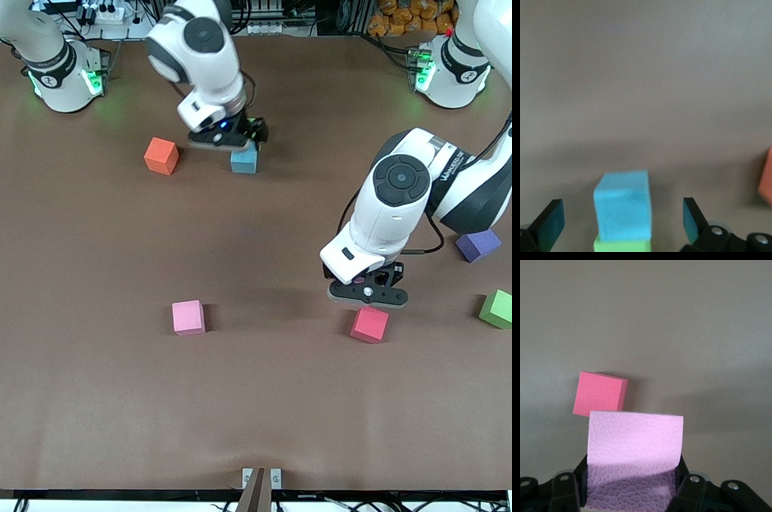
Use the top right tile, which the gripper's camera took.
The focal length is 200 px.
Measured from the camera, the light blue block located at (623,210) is 21 cm away.
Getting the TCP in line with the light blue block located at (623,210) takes 0 cm to the left and 3 cm down.
